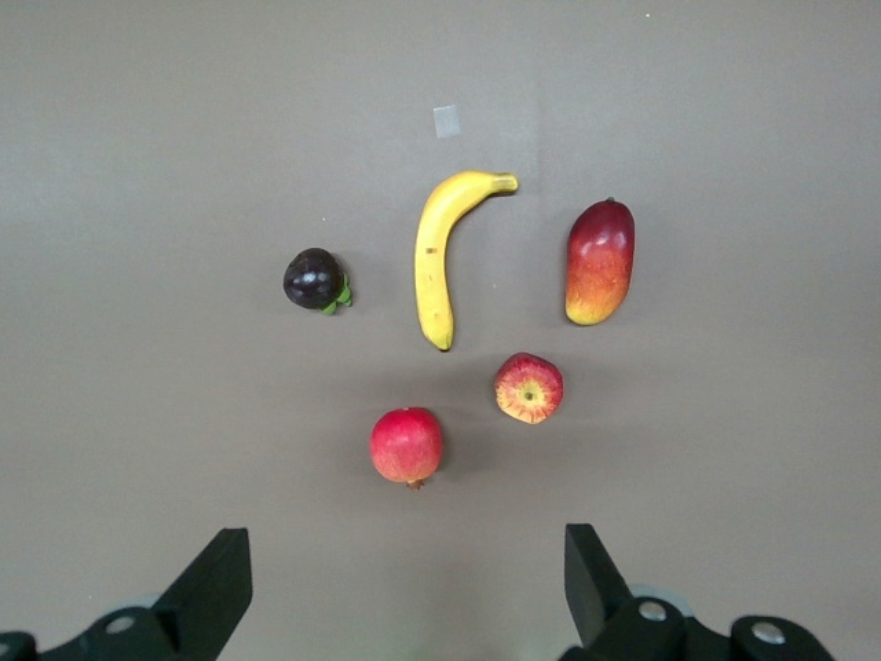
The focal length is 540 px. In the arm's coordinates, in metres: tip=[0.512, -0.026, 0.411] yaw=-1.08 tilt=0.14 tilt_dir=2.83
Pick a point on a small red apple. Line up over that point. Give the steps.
Small red apple: pixel (527, 379)
Spot straight below the gripper: (474, 322)
Error right in the picture ≈ 0.055 m
Error up in the picture ≈ -0.046 m
Picture right, in the arm's axes = (cos(yaw), sin(yaw)) = (cos(-1.08), sin(-1.08)) = (0.471, -0.882)
Picture up, in the arm's axes = (-sin(yaw), cos(yaw)) = (0.882, 0.471)
Move = error right × picture right + error up × picture up = 0.055 × (0.471, -0.882) + (-0.046) × (0.882, 0.471) = (-0.015, -0.070) m
New position = tip + move = (0.512, -0.026) + (-0.015, -0.070) = (0.497, -0.096) m
Distance to move = √((-0.015)² + (-0.070)²) = 0.072 m
Lined up before moving (within 0.02 m)? 0.072 ≥ 0.02, so no
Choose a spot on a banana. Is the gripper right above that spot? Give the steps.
Banana: pixel (465, 189)
Spot straight below the gripper: (474, 322)
Error right in the picture ≈ -0.005 m
Error up in the picture ≈ 0.137 m
Picture right, in the arm's axes = (cos(yaw), sin(yaw)) = (cos(-1.08), sin(-1.08)) = (0.471, -0.882)
Picture up, in the arm's axes = (-sin(yaw), cos(yaw)) = (0.882, 0.471)
Move = error right × picture right + error up × picture up = -0.005 × (0.471, -0.882) + 0.137 × (0.882, 0.471) = (0.118, 0.069) m
New position = tip + move = (0.512, -0.026) + (0.118, 0.069) = (0.630, 0.043) m
Distance to move = √(0.118² + 0.069²) = 0.137 m
Lined up (within 0.02 m)? 0.137 ≥ 0.02, so no
